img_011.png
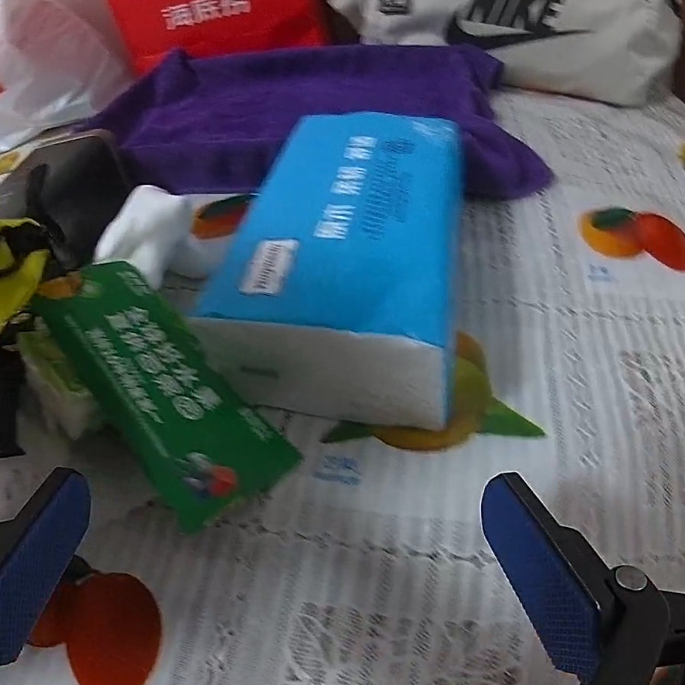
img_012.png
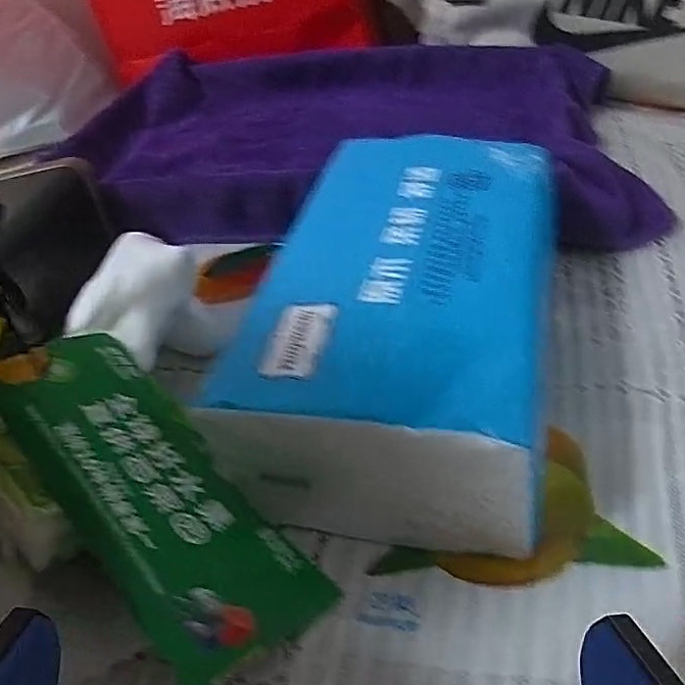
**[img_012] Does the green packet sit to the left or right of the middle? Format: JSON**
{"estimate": "left"}

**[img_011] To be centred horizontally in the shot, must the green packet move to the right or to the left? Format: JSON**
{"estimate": "right"}

